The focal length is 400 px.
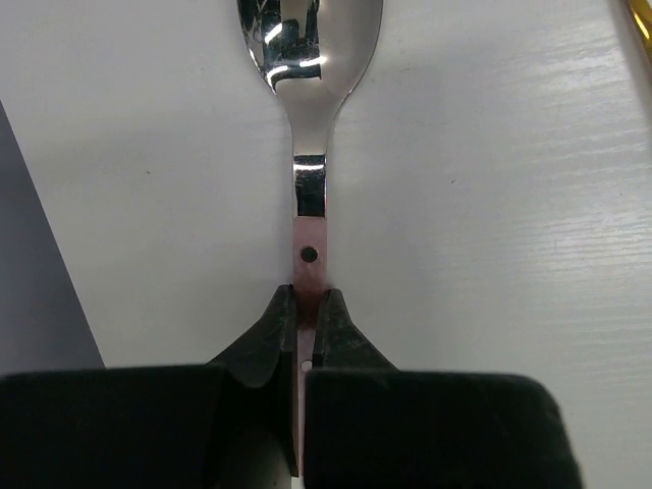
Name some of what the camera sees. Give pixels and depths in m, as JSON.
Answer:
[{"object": "worktop", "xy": [489, 204], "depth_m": 0.133}, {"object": "silver spoon", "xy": [308, 133], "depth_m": 0.127}]

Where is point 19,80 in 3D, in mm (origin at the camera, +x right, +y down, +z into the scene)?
(-110, -60, 140)

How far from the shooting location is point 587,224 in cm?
13.1

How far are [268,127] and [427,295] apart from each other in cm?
8.2

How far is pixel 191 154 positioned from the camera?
0.461ft

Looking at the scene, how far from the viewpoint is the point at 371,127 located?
0.13m

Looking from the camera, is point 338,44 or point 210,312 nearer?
point 338,44

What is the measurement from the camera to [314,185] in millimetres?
133

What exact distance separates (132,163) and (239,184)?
0.134 ft

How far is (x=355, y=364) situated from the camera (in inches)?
3.09

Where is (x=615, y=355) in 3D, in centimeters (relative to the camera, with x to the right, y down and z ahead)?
(10.4, 3.8, 14.3)

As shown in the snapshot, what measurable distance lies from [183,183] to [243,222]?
2.6 centimetres

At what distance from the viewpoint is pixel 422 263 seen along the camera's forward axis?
5.59 inches

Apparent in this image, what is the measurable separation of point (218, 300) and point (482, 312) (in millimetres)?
100

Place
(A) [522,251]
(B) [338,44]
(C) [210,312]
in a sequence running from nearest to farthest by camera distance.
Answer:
1. (B) [338,44]
2. (A) [522,251]
3. (C) [210,312]

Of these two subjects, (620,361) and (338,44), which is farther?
(620,361)

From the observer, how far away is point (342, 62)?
0.12 meters

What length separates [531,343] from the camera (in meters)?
0.15
